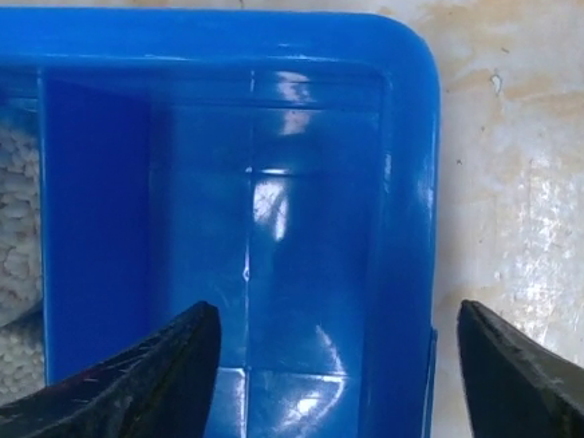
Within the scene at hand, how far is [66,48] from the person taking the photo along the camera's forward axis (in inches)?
4.61

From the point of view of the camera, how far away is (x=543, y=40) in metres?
0.177

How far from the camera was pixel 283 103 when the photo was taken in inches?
7.48

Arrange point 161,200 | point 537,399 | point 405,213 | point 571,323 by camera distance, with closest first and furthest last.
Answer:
point 537,399 → point 405,213 → point 571,323 → point 161,200

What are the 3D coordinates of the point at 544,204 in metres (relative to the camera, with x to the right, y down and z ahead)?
(0.083, -0.005, 0.181)

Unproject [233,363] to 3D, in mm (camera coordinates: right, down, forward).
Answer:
(-20, 51, 206)

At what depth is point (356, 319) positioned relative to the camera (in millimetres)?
195

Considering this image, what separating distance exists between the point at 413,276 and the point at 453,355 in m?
0.095

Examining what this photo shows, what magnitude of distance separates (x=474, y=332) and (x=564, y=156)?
0.277 ft

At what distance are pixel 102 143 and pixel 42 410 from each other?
0.100 meters

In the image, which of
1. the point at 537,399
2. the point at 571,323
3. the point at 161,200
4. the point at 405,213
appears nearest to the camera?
the point at 537,399

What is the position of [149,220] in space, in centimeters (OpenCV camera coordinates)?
(-4.8, 0.1, 20.4)

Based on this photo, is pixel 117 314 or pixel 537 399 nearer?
pixel 537 399

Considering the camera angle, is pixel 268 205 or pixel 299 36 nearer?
pixel 299 36

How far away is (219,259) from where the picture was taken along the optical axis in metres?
0.203

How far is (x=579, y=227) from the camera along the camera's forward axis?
0.590ft

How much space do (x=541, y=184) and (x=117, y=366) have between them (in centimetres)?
14.1

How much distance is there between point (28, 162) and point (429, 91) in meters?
0.107

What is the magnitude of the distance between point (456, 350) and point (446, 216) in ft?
0.151

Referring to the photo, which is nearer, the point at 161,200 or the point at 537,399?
the point at 537,399

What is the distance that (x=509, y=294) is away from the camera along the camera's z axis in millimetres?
186

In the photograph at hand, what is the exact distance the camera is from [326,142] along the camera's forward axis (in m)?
0.191

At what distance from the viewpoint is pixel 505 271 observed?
0.186 m
